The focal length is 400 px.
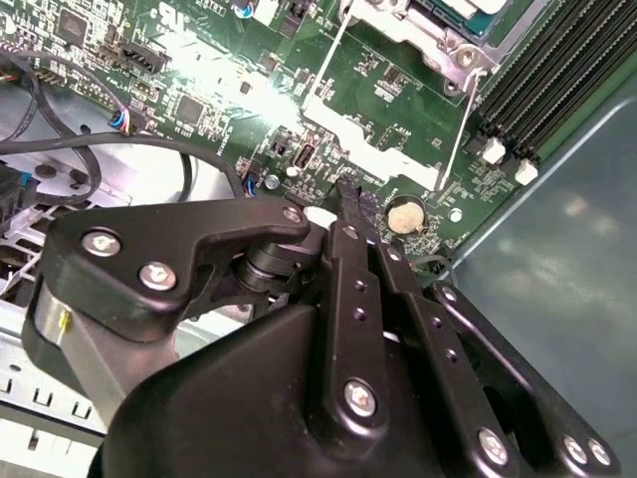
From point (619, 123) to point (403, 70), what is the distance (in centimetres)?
9.6

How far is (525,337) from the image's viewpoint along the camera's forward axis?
163 millimetres

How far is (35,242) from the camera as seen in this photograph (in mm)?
193

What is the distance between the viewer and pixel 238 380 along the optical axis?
6.4 centimetres

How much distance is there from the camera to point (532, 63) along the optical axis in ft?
0.555

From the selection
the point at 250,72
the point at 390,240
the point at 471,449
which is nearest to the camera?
the point at 471,449

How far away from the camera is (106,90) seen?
0.175 m

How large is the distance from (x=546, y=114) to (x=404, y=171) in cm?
6.9

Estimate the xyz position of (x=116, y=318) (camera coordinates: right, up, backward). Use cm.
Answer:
(-3.4, -1.4, -6.6)

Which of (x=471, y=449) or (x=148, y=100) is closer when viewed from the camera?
(x=471, y=449)

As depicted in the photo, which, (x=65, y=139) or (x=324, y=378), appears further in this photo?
(x=65, y=139)

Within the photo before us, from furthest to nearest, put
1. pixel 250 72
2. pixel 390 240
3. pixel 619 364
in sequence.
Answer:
pixel 390 240
pixel 250 72
pixel 619 364

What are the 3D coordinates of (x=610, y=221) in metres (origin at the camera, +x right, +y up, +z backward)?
(0.114, 0.006, -0.152)

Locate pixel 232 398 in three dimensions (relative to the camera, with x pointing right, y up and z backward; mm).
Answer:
(-13, -25, -60)

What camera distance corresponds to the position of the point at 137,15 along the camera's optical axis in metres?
0.169

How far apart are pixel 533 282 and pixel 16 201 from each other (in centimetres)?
22.3

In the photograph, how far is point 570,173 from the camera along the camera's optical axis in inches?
7.12

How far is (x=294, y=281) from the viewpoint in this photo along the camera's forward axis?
4.43 inches

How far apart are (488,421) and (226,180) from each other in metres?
0.189

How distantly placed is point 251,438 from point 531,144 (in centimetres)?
18.6

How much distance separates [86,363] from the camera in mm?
68

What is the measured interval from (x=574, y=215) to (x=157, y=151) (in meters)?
0.208

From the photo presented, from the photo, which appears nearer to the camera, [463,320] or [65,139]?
[463,320]
